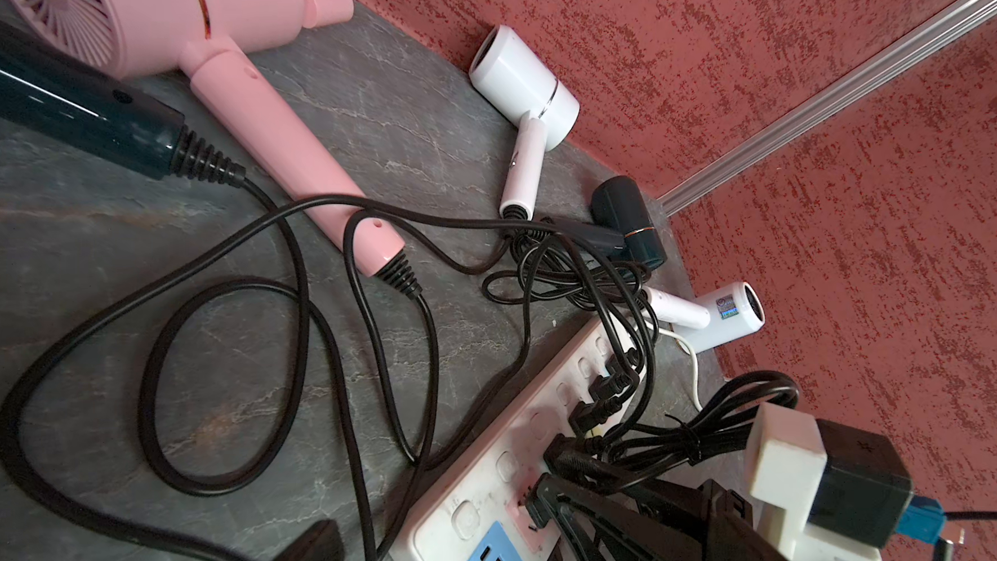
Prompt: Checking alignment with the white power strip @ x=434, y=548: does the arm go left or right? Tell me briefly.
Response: Easy: left.

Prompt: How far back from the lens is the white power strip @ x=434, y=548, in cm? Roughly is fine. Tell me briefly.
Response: Roughly 19 centimetres.

